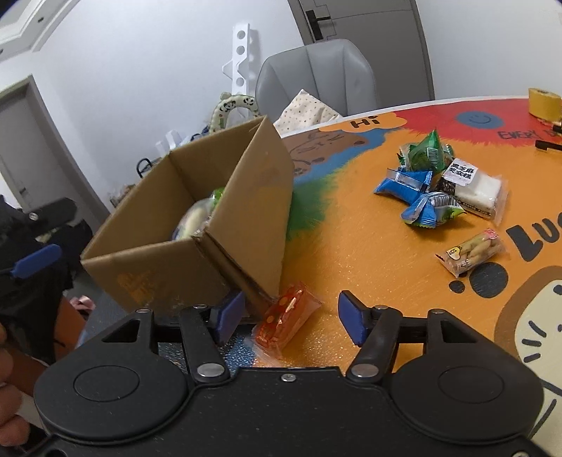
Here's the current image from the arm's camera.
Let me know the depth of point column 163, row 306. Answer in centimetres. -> Its depth is about 16.7cm.
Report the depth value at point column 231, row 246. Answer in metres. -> The camera is 0.151m from point column 231, row 246.
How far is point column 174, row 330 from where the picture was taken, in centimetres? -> 8.6cm from the camera.
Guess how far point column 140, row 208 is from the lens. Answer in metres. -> Roughly 0.257m from the viewpoint.
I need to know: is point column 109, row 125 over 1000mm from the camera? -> yes
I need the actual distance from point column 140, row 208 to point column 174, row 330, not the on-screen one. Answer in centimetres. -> That's roughly 21.9cm.
